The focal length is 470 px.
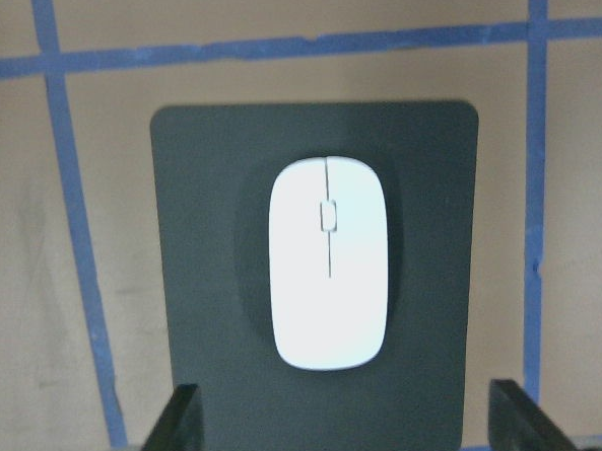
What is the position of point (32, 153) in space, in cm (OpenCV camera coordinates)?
(-13.1, -3.5, 23.2)

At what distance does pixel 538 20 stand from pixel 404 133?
84 mm

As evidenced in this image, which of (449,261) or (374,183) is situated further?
(449,261)

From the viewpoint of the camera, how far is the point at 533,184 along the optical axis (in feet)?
0.789

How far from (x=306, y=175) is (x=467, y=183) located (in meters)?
0.084

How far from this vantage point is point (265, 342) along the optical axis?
0.256m

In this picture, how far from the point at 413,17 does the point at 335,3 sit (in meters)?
0.038

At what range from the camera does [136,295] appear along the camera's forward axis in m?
0.248

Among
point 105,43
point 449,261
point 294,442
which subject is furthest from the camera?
point 294,442

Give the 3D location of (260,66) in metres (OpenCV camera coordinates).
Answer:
(-0.020, -0.077, 0.226)

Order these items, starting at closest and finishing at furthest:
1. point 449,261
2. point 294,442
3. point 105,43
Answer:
point 105,43, point 449,261, point 294,442

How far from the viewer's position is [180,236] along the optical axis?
0.242 meters

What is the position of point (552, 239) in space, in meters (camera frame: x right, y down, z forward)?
(0.134, 0.008, 0.247)

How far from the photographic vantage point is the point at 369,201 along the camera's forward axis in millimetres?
228

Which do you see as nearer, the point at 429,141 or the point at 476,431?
the point at 429,141

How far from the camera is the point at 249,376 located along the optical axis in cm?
26.0

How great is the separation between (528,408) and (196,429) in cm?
9.3

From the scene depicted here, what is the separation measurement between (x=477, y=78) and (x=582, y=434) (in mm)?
216

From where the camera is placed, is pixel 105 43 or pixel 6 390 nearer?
pixel 105 43

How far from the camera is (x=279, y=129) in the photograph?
232mm

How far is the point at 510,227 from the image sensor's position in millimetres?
245

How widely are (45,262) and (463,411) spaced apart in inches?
9.52

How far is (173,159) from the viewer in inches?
9.21
